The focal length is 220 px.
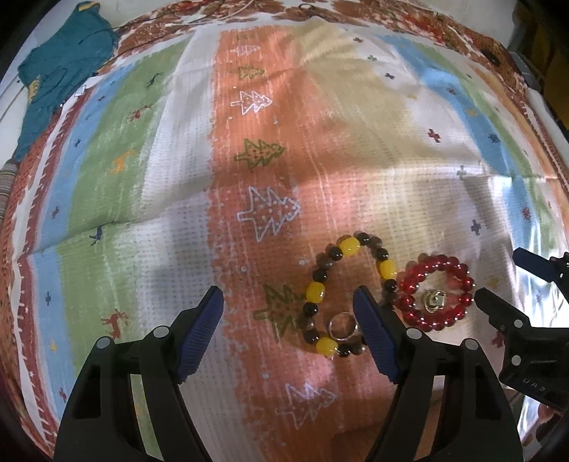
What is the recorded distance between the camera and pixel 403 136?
177 millimetres

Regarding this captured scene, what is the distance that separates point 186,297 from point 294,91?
0.218 metres

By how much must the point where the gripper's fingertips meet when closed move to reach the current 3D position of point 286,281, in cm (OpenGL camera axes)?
(-0.1, 0.4, -1.0)

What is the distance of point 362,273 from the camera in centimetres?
14.3

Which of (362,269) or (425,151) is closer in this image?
(362,269)

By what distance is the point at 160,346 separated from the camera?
0.203 ft

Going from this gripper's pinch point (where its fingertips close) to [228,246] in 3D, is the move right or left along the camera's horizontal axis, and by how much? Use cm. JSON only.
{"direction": "left", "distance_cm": 4.0}

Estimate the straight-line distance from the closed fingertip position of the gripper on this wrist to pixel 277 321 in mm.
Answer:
21

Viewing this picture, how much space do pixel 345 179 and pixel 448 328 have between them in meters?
0.146

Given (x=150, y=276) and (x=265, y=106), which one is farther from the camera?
(x=265, y=106)

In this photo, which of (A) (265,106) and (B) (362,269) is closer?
(B) (362,269)

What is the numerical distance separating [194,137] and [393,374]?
22.0 cm

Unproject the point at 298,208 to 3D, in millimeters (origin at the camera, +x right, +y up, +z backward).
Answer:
(7, 18, -147)

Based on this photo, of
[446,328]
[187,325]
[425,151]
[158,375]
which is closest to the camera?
[158,375]

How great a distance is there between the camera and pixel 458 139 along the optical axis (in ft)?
0.600

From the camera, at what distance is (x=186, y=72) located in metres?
0.210

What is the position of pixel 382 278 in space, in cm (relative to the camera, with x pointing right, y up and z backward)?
(6.6, -3.1, -14.1)

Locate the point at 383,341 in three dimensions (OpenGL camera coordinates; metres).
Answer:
(0.038, -0.043, -0.074)

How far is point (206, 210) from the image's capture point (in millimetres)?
142

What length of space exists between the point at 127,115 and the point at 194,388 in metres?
0.299

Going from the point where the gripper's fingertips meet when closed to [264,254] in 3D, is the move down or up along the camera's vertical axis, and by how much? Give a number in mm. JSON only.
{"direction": "up", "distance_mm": 22}

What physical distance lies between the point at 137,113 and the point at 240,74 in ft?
0.440

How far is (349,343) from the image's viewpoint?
126 millimetres

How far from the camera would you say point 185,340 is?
0.227 ft

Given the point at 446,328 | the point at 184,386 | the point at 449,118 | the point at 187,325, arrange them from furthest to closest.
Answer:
the point at 449,118 → the point at 446,328 → the point at 184,386 → the point at 187,325

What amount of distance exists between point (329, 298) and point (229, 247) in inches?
2.93

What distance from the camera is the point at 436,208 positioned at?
15.5cm
